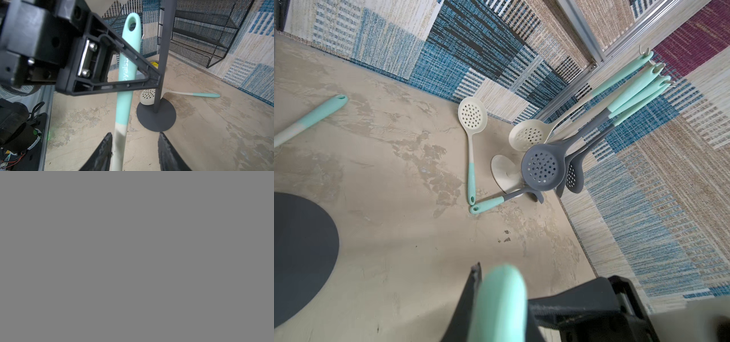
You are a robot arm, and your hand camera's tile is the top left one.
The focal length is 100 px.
Which is further off, the mint handle at column 124, row 106 or the point at column 199, row 103?
Options: the point at column 199, row 103 | the mint handle at column 124, row 106
=> the point at column 199, row 103
The grey utensil rack at column 162, row 59 and the point at column 127, row 117: which one is nearer to the camera?
Options: the grey utensil rack at column 162, row 59 | the point at column 127, row 117
=> the point at column 127, row 117
Camera distance of the point at column 202, row 128?
Options: 6.4 inches | 11.9 inches
=> 11.9 inches
How far does the camera sit from the point at column 175, row 57?
Options: 25.6 inches | 12.8 inches
=> 25.6 inches
How far does the point at column 52, row 154 lie from the point of view of this shot?
Options: 10.8 inches | 20.7 inches
=> 10.8 inches
Taking depth into account, what's the distance between the mint handle at column 124, row 106 and the grey utensil rack at column 162, row 59?
Options: 4.3 inches | 2.0 inches | 2.9 inches | 6.2 inches
=> 6.2 inches
